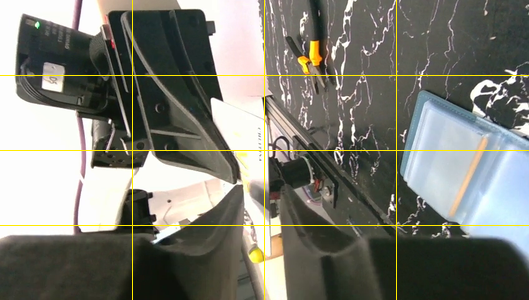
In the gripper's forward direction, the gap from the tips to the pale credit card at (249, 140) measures 0.4 inches.
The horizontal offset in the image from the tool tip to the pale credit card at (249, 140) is 0.2 inches left.
